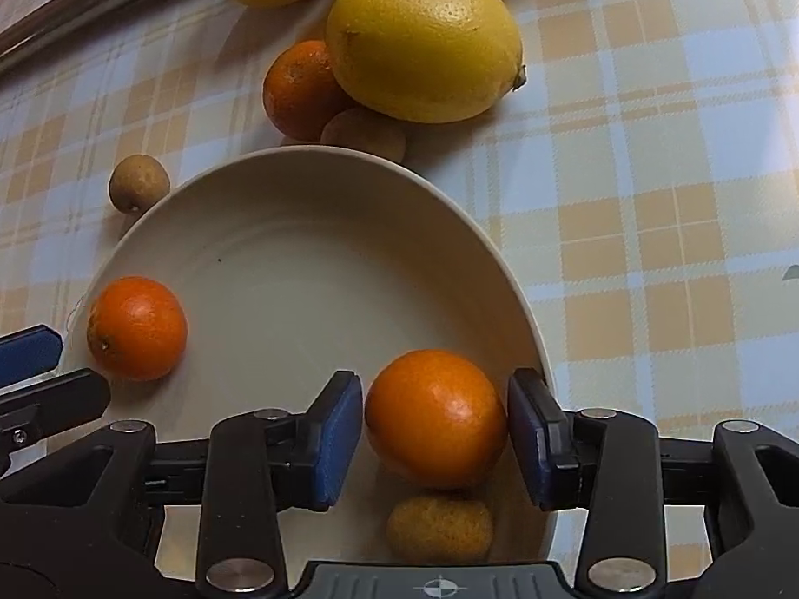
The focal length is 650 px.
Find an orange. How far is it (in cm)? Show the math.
Position in the image: (435, 416)
Endpoints: (373, 384), (499, 453)
Apparent size = √((499 - 373)² + (453 - 384)²) = 144 px
Actual size ≈ 3.1 cm
Depth = focal length × actual size / apparent size = 650 × 3.1 / 144 = 14.0 cm
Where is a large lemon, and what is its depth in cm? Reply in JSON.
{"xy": [420, 40], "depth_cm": 18.1}
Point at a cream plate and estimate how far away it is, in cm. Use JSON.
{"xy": [305, 263], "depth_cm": 22.1}
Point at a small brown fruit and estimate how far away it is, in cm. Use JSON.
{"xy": [136, 181], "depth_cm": 24.9}
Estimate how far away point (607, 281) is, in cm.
18.5
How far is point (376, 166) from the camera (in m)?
0.195
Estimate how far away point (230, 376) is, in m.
0.219
